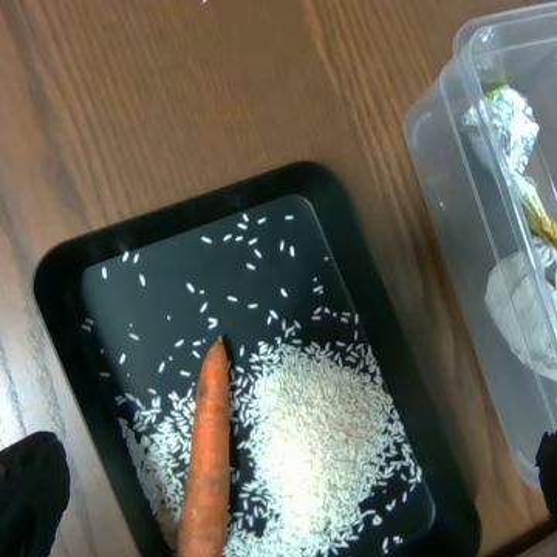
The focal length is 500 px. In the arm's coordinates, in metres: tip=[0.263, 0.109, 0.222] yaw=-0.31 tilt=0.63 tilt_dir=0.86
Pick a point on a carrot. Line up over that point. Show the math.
Carrot: at (201, 533)
Where the gripper would land: (198, 375)
Gap right in the picture: about 0.003 m
Gap up in the picture: about -0.086 m
Picture right, in the arm's axes = (cos(yaw), sin(yaw)) = (cos(-0.31), sin(-0.31)) = (0.952, -0.305)
Picture up, in the arm's axes = (-sin(yaw), cos(yaw)) = (0.305, 0.952)
Move = gap right * picture right + gap up * picture up = 0.003 * (0.952, -0.305) + (-0.086) * (0.305, 0.952) = (-0.023, -0.083) m
New position = tip + move = (0.263, 0.109) + (-0.023, -0.083) = (0.240, 0.026) m
Distance to move = sqrt((-0.023)^2 + (-0.083)^2) = 0.086 m
Lined up to begin with (within 0.02 m)? 0.086 >= 0.02, so no
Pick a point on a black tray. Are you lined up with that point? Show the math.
Black tray: at (147, 316)
Where the gripper would land: (198, 375)
Gap right in the picture: about -0.030 m
Gap up in the picture: about 0.035 m
Picture right, in the arm's axes = (cos(yaw), sin(yaw)) = (cos(-0.31), sin(-0.31)) = (0.952, -0.305)
Picture up, in the arm's axes = (-sin(yaw), cos(yaw)) = (0.305, 0.952)
Move = gap right * picture right + gap up * picture up = -0.030 * (0.952, -0.305) + 0.035 * (0.305, 0.952) = (-0.018, 0.042) m
New position = tip + move = (0.263, 0.109) + (-0.018, 0.042) = (0.245, 0.151) m
Distance to move = sqrt((-0.018)^2 + 0.042^2) = 0.046 m
Lined up (within 0.02 m)? 0.046 >= 0.02, so no
